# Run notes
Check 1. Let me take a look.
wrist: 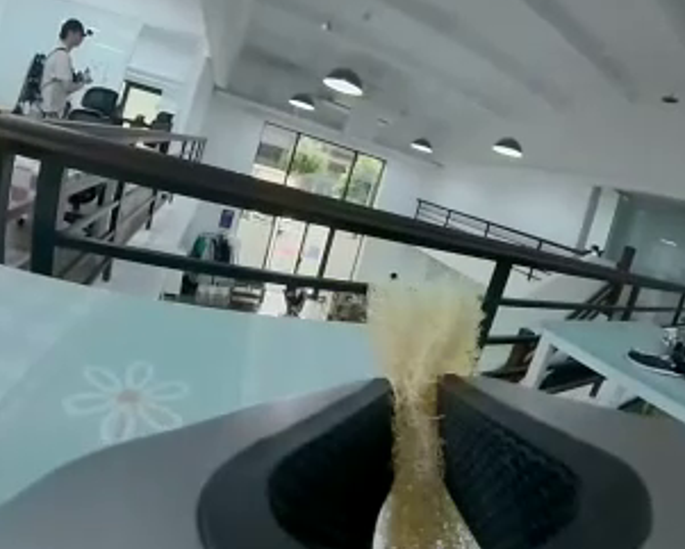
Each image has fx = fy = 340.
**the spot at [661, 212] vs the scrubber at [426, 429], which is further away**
spot at [661, 212]

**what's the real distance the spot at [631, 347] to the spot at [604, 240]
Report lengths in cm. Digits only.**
477

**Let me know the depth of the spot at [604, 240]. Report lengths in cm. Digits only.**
458

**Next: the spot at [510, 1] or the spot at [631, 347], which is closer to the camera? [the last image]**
spot at [631, 347]

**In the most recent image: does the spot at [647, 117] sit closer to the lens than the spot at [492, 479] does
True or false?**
False

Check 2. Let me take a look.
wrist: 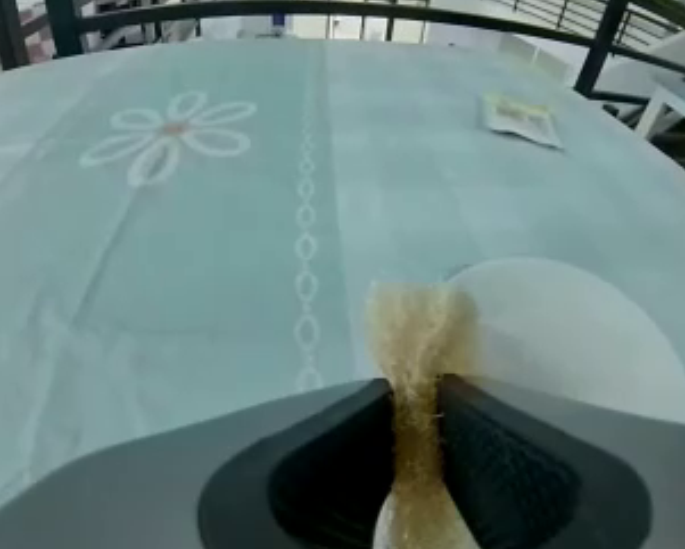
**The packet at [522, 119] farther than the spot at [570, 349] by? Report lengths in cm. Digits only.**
16

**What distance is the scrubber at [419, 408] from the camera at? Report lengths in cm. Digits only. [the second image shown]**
11

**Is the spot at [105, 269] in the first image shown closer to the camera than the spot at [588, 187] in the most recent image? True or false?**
False

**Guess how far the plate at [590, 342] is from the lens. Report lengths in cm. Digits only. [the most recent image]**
16

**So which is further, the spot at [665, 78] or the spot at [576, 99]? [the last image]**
spot at [665, 78]

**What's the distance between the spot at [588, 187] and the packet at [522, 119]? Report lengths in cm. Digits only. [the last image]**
12

